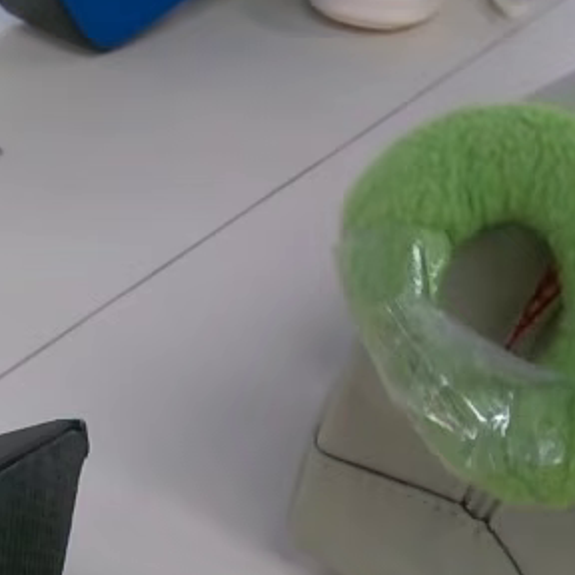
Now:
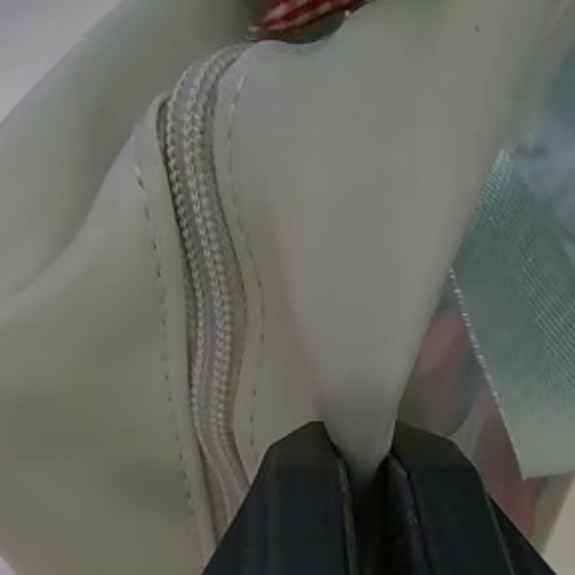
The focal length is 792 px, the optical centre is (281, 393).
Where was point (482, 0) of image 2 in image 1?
out of view
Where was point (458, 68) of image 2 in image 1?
out of view
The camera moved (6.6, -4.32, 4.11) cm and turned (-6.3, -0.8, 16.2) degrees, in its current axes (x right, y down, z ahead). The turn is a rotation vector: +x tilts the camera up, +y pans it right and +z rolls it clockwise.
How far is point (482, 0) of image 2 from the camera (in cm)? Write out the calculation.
Match in image 1: out of view, so can't triangulate
Estimated depth ≈ 10.1 cm
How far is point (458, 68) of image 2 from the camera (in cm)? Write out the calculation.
Match in image 1: out of view, so can't triangulate
Estimated depth ≈ 9.7 cm
